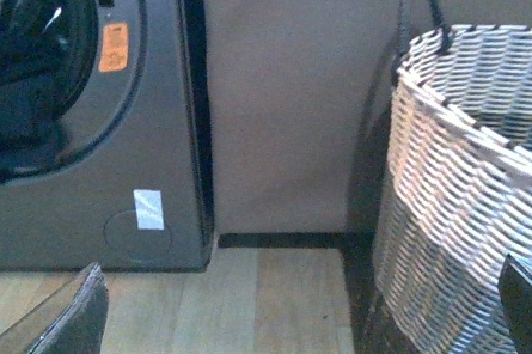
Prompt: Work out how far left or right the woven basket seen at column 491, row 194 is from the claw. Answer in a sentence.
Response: It comes to 6.8in to the right.

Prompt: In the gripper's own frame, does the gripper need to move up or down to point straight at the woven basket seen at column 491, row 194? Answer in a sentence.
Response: Move down.

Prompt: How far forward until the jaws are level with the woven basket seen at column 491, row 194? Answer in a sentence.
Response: The woven basket seen at column 491, row 194 is 8.8in ahead.

